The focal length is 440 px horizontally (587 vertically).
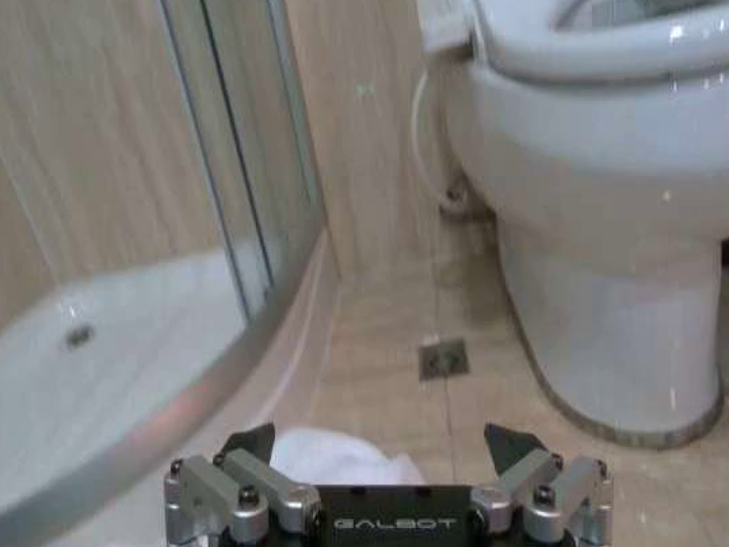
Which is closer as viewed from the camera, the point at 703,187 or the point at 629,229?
the point at 703,187

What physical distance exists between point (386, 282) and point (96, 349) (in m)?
0.739

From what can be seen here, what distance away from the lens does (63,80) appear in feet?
3.726

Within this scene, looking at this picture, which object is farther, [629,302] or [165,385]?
[165,385]

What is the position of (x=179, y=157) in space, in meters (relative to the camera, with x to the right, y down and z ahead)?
(-0.493, -0.232, 1.176)

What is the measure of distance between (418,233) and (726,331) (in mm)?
666

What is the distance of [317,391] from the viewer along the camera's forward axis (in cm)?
93.6

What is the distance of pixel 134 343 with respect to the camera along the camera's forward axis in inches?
41.15

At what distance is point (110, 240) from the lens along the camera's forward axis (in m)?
1.263

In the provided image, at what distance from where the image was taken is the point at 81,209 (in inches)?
48.83

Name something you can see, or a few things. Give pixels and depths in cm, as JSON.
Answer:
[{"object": "towel", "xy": [334, 456], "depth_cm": 56.2}]

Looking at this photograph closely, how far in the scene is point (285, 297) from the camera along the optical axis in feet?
2.844

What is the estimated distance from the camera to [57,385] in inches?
38.44

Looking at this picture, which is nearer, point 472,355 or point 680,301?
point 680,301

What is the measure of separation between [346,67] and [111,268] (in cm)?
81.9

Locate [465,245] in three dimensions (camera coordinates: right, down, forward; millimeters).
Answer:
(273, -57, 1204)

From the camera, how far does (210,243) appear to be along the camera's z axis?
124.2 centimetres

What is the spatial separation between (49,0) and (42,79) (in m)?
0.150
